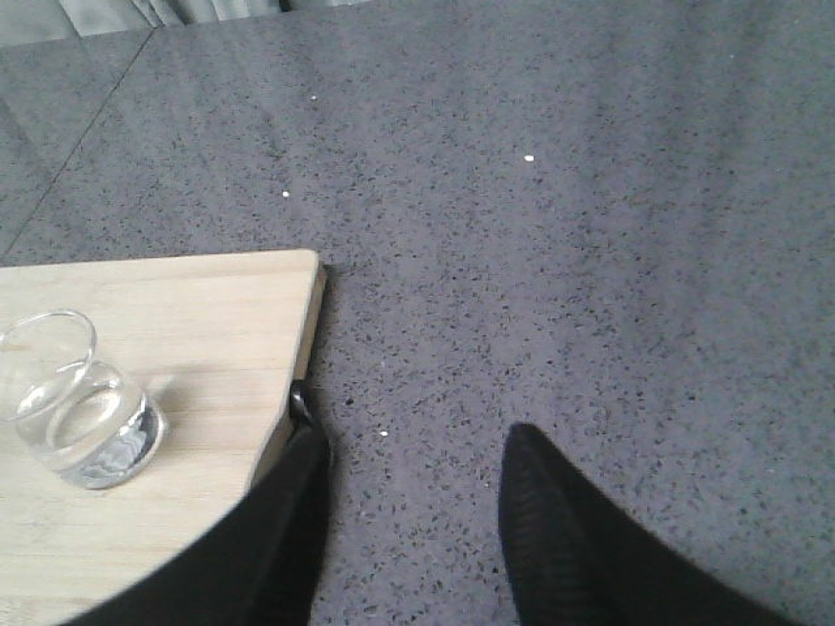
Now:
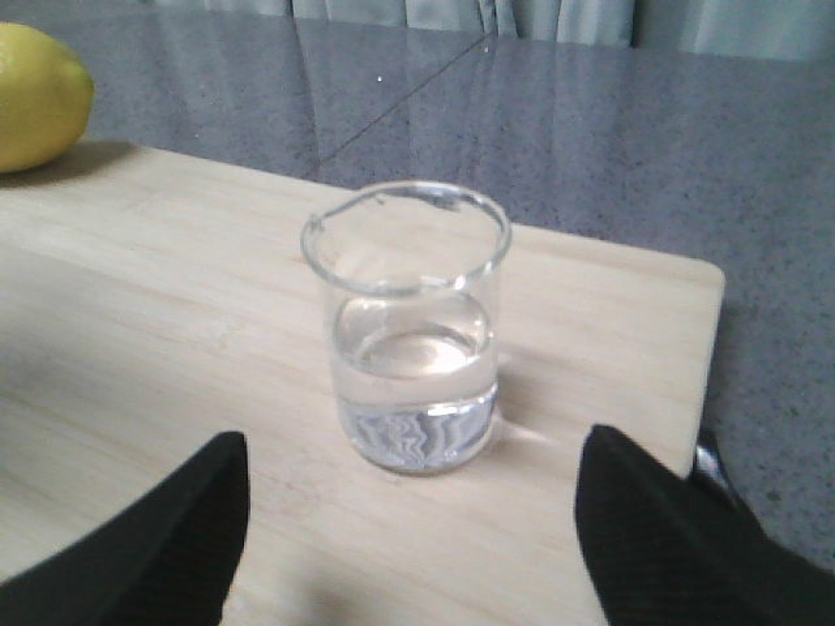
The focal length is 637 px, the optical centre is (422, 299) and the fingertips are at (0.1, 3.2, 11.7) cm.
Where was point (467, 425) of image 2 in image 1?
[134, 441]
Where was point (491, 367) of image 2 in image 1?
[134, 397]
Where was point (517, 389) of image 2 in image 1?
[178, 399]
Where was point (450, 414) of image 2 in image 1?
[120, 444]
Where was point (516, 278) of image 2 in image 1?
[174, 308]
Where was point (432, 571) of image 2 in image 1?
[130, 540]
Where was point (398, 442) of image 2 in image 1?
[95, 472]
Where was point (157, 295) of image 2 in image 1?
out of view
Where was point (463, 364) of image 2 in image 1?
[116, 405]
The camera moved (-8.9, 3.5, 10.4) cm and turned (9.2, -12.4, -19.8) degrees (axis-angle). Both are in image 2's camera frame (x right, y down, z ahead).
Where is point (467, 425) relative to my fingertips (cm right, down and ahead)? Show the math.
Same point in image 1: (134, 441)
Lens distortion: small
Corrected for the turn = (134, 441) rotated by (-9.2, 12.4, 19.8) degrees = (232, 455)
Disparity in x = 232 - 467 = -235 px
Pixels from centre = 232 - 422 = -190 px
Depth = (focal length · move right - pixels from centre · move ahead) / disparity = (637 · (-8.9) - (-190) · 10.4) / (-235) = (-5669.3 - (-1976)) / (-235) = -3693.3 / (-235) = 15.7 cm
Right of the camera = (x - centre x) · depth / focal length = (467 - 422) · 15.7 / 637 = 1.1 cm
Down from the camera = (y - centre y) · depth / focal length = (425 - 299) · 15.7 / 637 = 3.1 cm
Offset = (right, down, depth) - fingertips = (1.1, 3.1, 15.7) - (0.1, 3.2, 11.7) = (1.0, -0.1, 4.0) cm
Between the fingers? no
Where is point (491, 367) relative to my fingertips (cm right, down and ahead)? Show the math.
Same point in image 1: (134, 397)
Lens distortion: small
Corrected for the turn = (134, 397) rotated by (-9.2, 12.4, 19.8) degrees = (248, 415)
Disparity in x = 248 - 491 = -243 px
Pixels from centre = 248 - 422 = -174 px
Depth = (focal length · move right - pixels from centre · move ahead) / disparity = (637 · (-8.9) - (-174) · 10.4) / (-243) = (-5669.3 - (-1809.6)) / (-243) = -3859.7 / (-243) = 15.9 cm
Right of the camera = (x - centre x) · depth / focal length = (491 - 422) · 15.9 / 637 = 1.7 cm
Down from the camera = (y - centre y) · depth / focal length = (367 - 299) · 15.9 / 637 = 1.7 cm
Offset = (right, down, depth) - fingertips = (1.7, 1.7, 15.9) - (0.1, 3.2, 11.7) = (1.6, -1.5, 4.2) cm
Between the fingers? no
